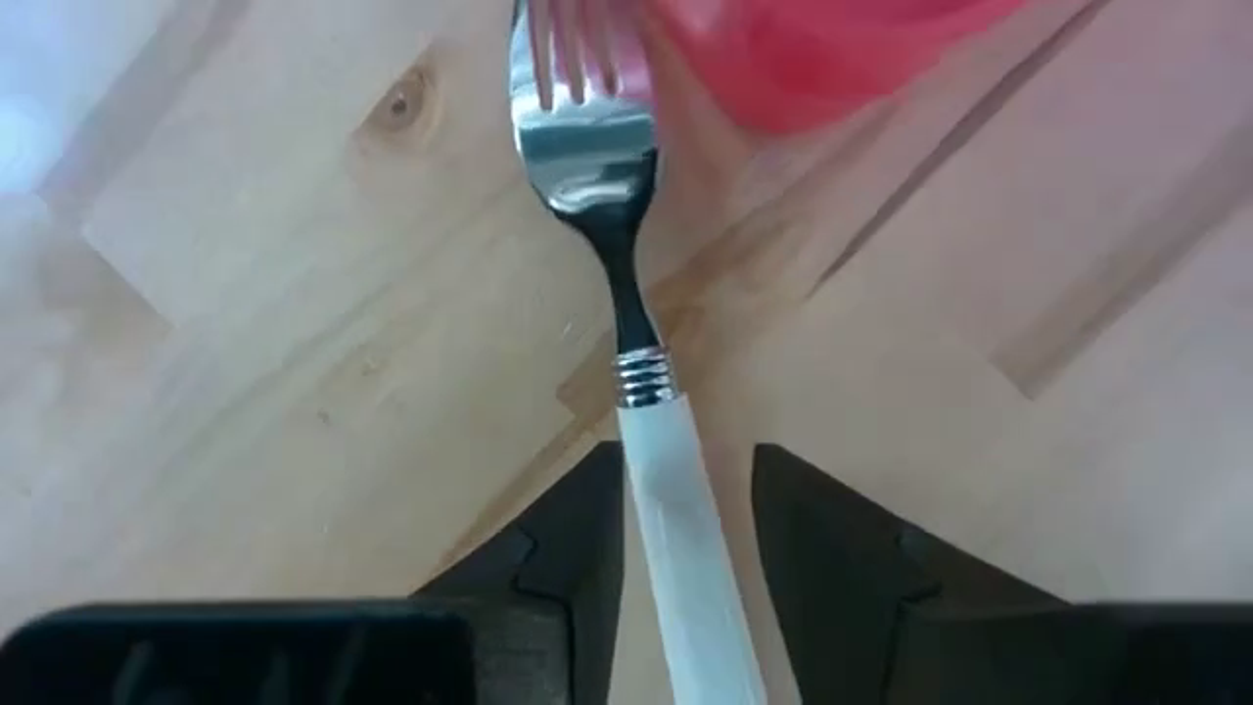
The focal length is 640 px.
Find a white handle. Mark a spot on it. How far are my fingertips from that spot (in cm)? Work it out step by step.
Where the fingertips would meet: at (690, 469), depth: about 11.0 cm
White handle: at (715, 672), depth: about 11.6 cm
Forward = object depth - fingertip depth = 11.6 - 11.0 = 0.6 cm
Right of the fingertips: about 0.5 cm
Down from the fingertips: about 3.9 cm
Straight-line distance = sqrt(forward^2 + right^2 + down^2) = sqrt(0.6^2 + 0.5^2 + 3.9^2) = 4.0 cm
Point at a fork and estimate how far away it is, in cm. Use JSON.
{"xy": [584, 136], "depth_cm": 10.9}
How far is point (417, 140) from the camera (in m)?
0.124
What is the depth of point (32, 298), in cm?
13.3
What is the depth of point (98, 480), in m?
0.136
